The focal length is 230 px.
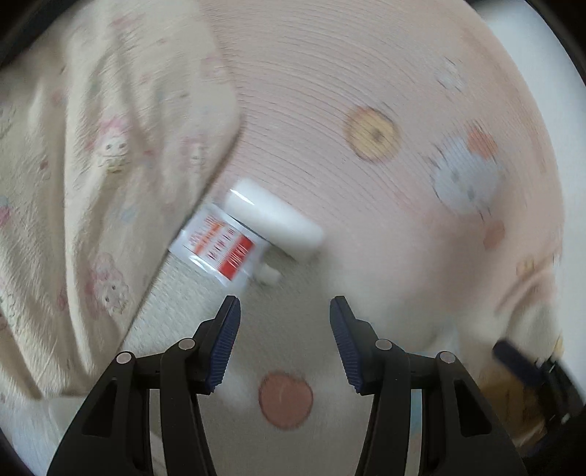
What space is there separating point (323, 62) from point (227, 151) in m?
0.150

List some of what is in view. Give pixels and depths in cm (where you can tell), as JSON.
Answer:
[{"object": "small red-and-white sachet", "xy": [215, 243], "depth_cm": 19.8}, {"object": "white roll", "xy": [272, 223], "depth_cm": 21.8}, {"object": "cream pillow", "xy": [91, 154]}, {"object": "pink printed sheet", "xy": [366, 73], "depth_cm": 18.5}]

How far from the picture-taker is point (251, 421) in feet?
0.470

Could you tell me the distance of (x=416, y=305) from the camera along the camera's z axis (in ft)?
0.995

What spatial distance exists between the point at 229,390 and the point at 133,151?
0.652 ft

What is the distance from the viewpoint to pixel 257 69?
19.5 cm

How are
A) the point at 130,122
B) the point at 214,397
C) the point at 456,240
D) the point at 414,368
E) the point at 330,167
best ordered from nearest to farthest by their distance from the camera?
the point at 414,368 < the point at 130,122 < the point at 214,397 < the point at 330,167 < the point at 456,240

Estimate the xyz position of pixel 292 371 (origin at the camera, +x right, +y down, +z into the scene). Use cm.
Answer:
(0.3, 11.8, 18.4)

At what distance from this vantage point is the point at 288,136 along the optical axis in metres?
0.236

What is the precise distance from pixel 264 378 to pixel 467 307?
47.1 centimetres

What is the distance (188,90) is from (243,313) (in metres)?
0.208

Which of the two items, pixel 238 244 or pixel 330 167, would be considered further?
pixel 330 167

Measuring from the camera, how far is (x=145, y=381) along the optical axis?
61mm

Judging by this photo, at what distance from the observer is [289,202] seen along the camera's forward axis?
0.841ft

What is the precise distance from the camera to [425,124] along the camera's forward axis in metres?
0.212

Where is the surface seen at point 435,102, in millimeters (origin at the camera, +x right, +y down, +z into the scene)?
(182, -175, 191)

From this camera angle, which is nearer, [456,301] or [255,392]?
[255,392]

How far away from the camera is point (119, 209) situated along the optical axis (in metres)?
0.121
